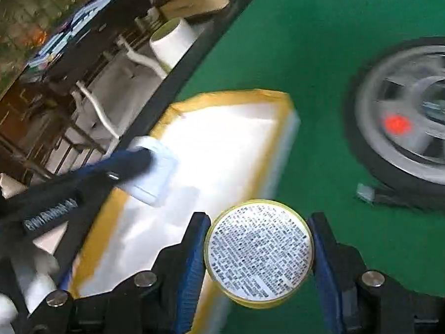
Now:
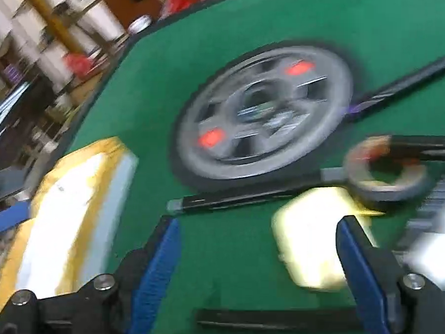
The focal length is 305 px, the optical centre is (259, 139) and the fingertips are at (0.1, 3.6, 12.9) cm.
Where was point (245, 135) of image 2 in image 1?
[436, 135]
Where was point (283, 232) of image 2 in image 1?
out of view
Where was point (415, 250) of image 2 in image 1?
out of view
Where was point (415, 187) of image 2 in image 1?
out of view
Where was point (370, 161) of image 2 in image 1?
out of view
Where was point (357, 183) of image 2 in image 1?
out of view
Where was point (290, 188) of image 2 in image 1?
out of view
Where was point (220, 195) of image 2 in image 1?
[409, 194]
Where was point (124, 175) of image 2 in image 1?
[289, 133]
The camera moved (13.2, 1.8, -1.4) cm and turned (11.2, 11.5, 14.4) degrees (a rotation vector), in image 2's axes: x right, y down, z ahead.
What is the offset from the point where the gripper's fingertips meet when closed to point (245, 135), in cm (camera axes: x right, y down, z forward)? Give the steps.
Match in image 1: (436, 135)
Lens distortion: too large to triangulate
Depth ≈ 30.8 cm
Right of the camera = (x − centre x) × depth / focal length = (245 − 259) × 30.8 / 305 = -1.4 cm
Down from the camera = (y − centre y) × depth / focal length = (135 − 139) × 30.8 / 305 = -0.4 cm
Offset = (right, down, depth) − fingertips = (-1.4, -0.4, 30.8) − (0.1, 3.6, 12.9) = (-1.5, -4.0, 17.9) cm
Between the fingers? no
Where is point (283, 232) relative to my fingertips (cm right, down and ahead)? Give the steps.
Match in image 1: out of view, so can't triangulate
Depth ≈ 19.7 cm
Right of the camera ≈ 1.6 cm
Down from the camera ≈ 6.2 cm
Offset = (right, down, depth) − fingertips = (1.6, 6.2, 19.7) − (0.1, 3.6, 12.9) = (1.5, 2.6, 6.8) cm
Between the fingers? no
